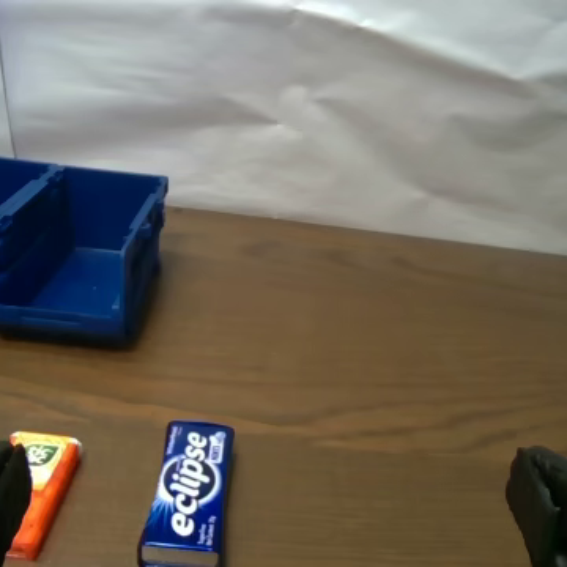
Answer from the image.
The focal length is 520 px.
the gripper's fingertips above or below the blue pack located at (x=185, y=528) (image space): above
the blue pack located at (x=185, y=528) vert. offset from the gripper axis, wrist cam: 141 mm down
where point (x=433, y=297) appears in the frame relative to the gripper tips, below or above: above
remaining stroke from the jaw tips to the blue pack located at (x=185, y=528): 86 mm
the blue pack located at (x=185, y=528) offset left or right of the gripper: 44 mm to the left
